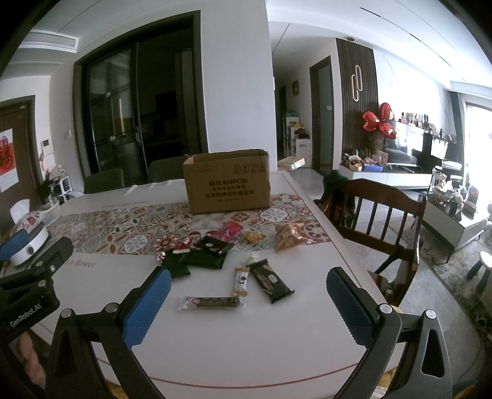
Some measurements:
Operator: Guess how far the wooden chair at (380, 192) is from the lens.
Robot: ~50.2 cm.
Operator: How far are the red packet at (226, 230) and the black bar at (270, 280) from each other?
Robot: ~16.3 cm.
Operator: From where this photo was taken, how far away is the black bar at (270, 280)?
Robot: ~29.5 cm.
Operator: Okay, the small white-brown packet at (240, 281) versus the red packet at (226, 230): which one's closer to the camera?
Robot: The small white-brown packet.
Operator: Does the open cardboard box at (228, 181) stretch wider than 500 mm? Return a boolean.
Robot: False
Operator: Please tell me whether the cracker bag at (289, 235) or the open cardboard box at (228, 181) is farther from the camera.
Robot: The open cardboard box.
